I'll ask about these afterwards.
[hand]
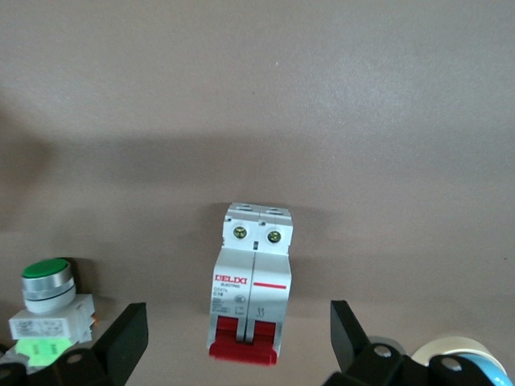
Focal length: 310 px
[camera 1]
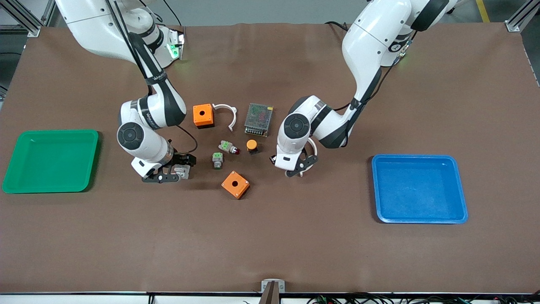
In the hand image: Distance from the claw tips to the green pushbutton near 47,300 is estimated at 12.6 cm.
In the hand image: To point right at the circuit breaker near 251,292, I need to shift 0.7 cm to the right and 1.6 cm up.
